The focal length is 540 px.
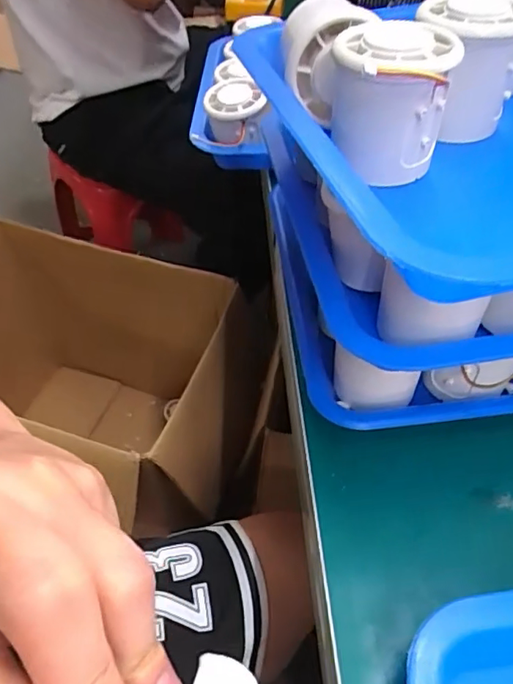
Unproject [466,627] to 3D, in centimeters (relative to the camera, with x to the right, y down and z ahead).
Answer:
(8.9, 12.2, 22.4)

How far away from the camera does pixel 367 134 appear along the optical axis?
0.261 meters

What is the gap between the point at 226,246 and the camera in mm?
950

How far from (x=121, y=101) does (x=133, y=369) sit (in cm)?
50.8

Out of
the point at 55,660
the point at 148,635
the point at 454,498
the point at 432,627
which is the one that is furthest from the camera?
the point at 454,498

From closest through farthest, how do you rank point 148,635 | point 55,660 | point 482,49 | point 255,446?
point 55,660, point 148,635, point 482,49, point 255,446

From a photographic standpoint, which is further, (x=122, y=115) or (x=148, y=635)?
(x=122, y=115)

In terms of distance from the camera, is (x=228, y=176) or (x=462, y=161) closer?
(x=462, y=161)

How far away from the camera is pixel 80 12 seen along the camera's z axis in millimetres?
843

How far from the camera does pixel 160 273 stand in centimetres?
93.5

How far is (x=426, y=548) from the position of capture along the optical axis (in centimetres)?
28.4

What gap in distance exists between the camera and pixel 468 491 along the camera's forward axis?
296 millimetres

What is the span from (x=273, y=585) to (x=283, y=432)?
224 millimetres

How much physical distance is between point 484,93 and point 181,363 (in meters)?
0.883

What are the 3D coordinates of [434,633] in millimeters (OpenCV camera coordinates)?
(75, 122, 221)

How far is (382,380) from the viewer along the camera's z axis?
0.319m

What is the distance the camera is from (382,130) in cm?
25.9

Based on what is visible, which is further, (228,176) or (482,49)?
(228,176)

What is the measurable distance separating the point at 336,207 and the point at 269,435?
1.464 ft

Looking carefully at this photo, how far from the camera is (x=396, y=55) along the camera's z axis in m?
0.243

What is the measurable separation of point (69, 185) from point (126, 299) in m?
0.306

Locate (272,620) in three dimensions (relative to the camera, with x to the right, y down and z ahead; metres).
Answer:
(0.015, 0.258, 0.488)

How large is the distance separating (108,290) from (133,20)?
0.429m
